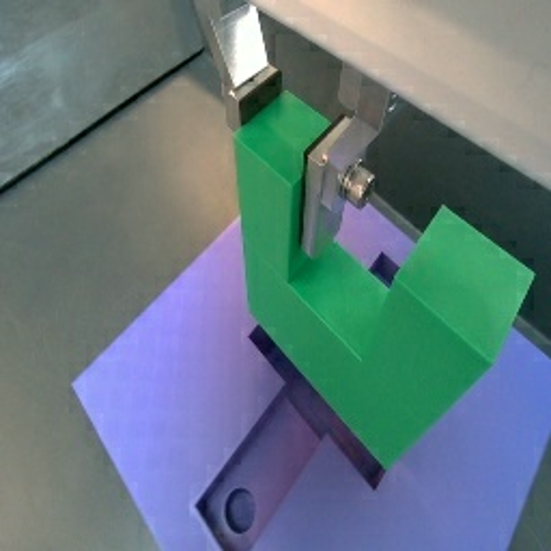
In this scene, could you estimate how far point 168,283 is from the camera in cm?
30.5

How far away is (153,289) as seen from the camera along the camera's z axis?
302 mm

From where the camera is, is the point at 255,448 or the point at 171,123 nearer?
the point at 255,448

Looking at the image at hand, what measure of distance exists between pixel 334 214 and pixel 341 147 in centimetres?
2.4

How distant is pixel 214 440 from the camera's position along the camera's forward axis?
0.199 m

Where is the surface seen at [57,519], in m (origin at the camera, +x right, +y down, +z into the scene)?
(-0.146, 0.126, 0.228)

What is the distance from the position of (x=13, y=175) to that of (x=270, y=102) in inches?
13.74

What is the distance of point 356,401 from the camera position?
6.05 inches

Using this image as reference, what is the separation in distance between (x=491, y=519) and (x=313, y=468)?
9.8 centimetres

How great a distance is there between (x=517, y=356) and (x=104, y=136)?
42.3cm

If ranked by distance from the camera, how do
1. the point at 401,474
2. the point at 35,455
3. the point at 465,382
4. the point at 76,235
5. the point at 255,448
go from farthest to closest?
the point at 76,235, the point at 35,455, the point at 255,448, the point at 401,474, the point at 465,382

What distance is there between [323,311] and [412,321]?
0.047 m

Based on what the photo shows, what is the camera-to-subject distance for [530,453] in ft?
0.640

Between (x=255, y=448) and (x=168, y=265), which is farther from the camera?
(x=168, y=265)

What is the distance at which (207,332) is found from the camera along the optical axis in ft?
0.746

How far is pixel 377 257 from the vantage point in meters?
0.253

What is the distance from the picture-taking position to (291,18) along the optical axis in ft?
0.280

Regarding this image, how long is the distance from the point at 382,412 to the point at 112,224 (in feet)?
0.952

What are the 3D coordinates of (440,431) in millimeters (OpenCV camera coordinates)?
(103, 71, 201)

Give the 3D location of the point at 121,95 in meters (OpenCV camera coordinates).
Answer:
(-0.178, -0.162, 0.401)

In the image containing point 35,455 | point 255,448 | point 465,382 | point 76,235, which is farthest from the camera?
point 76,235

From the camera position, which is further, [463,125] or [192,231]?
[192,231]

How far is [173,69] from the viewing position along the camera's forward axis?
435mm
